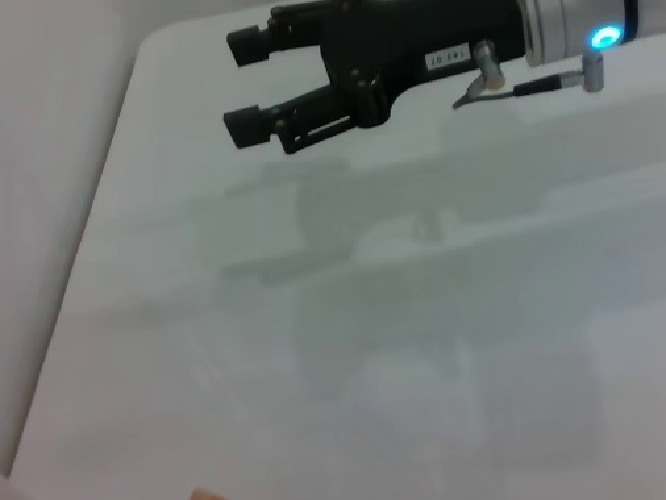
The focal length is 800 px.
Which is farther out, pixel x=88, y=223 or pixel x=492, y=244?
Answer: pixel x=88, y=223
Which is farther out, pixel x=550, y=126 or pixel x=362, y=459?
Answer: pixel x=550, y=126
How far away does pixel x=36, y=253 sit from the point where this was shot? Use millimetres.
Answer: 510 millimeters
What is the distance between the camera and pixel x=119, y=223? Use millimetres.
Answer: 547 millimeters
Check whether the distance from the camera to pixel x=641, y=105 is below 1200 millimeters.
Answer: yes
